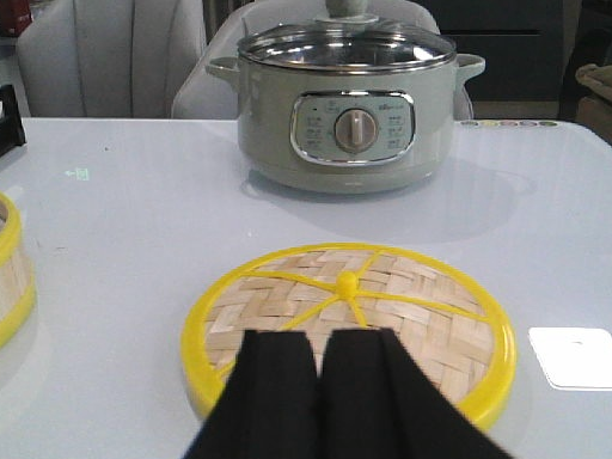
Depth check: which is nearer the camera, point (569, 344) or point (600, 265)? That would be point (569, 344).
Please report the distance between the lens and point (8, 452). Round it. 13 in.
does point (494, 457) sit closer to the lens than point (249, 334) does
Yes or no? Yes
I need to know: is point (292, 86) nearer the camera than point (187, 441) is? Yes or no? No
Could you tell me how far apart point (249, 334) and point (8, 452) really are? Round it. Somewhere around 11 in.
